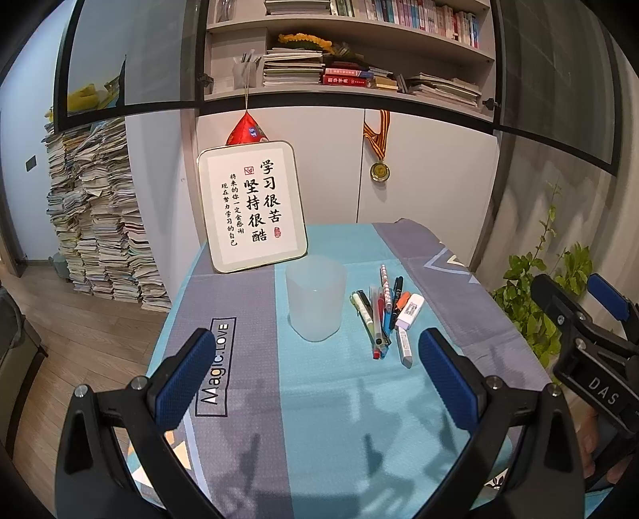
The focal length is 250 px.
(1) If the medal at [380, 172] were picked up and set down right beside the frosted translucent cup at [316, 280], would it have moved mostly toward the camera or away from the camera? Return JSON.
Solution: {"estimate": "toward the camera"}
(2) If the picture were mirrored top-to-bottom, would the medal then sit nearer the top edge than the frosted translucent cup? Return JSON.
Solution: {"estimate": "no"}
(3) In a depth map from this camera where larger values mean farther, would the frosted translucent cup have a larger value than the medal? Return JSON.
Solution: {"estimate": "no"}
(4) Reading the photo row by row from the bottom, which of the medal or the frosted translucent cup would you reach first? Return JSON.
Solution: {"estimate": "the frosted translucent cup"}
